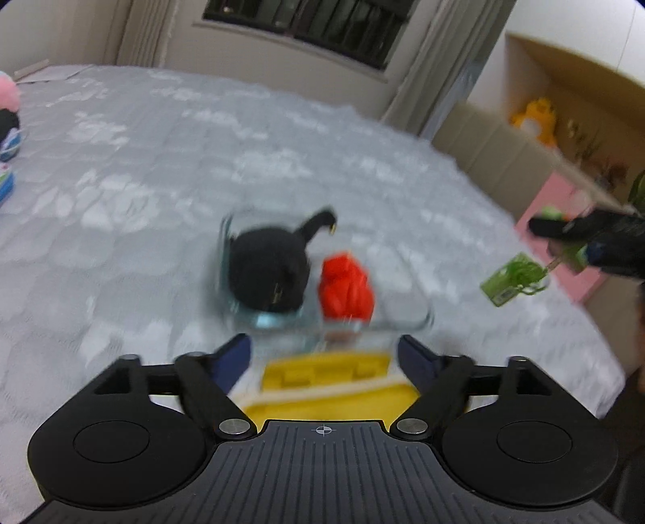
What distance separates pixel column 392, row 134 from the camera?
120.4cm
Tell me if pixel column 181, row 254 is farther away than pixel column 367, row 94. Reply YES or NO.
NO
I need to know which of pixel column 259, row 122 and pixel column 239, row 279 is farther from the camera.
pixel column 259, row 122
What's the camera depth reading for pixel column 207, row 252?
29.0cm
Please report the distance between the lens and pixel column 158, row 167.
37.2cm
